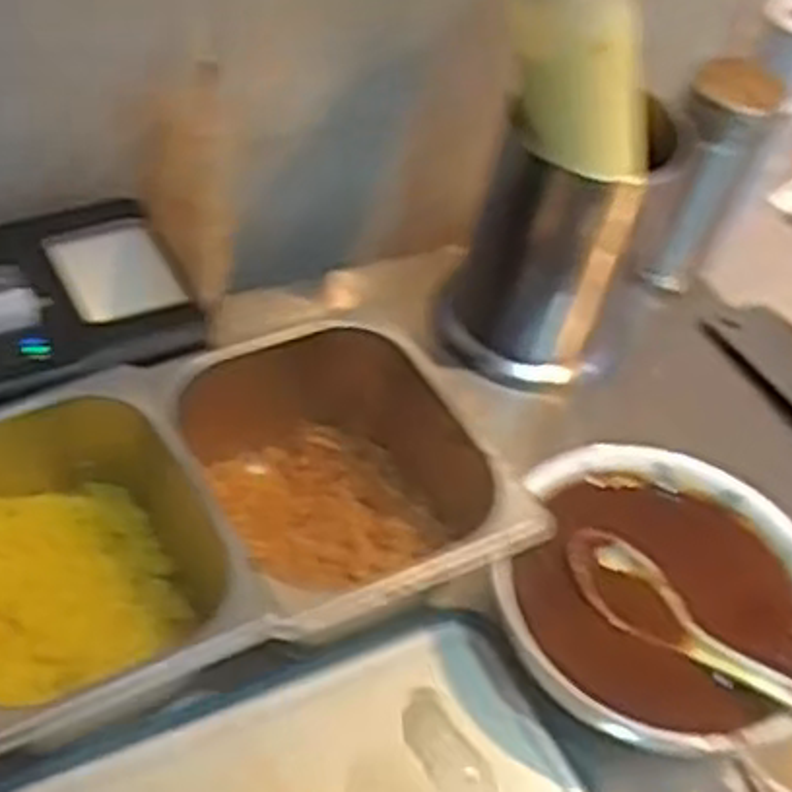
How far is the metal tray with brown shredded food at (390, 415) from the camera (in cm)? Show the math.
Endpoints: (293, 326), (420, 595)
True size ≈ 16.1 cm
Size in pixels = sqrt((420 - 293)^2 + (595 - 326)^2) = 297 px
Focal length ≈ 1240 px
Depth = focal length * true size / size in pixels = 1240 * 16.1 / 297 = 67.2 cm
